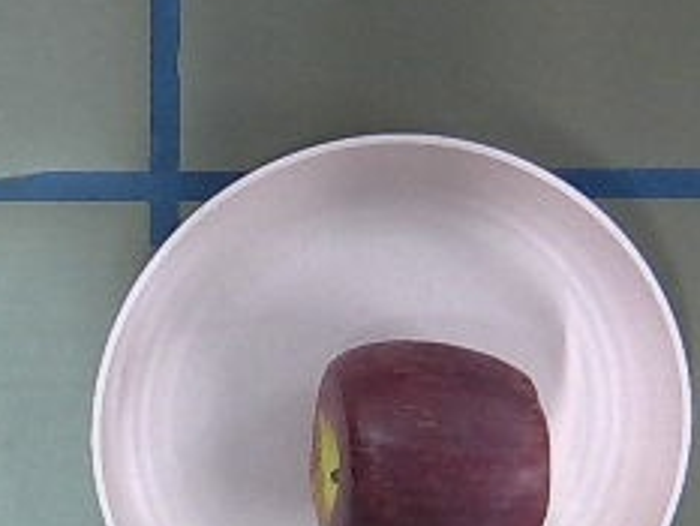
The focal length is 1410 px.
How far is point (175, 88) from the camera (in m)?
0.463
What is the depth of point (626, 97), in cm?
46.5
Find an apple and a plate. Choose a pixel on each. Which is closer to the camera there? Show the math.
Apple: pixel (431, 428), depth ≈ 40.9 cm
Plate: pixel (371, 238), depth ≈ 47.0 cm
Comparison: 40.9 < 47.0
Closer to the camera: apple
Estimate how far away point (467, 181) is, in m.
0.453
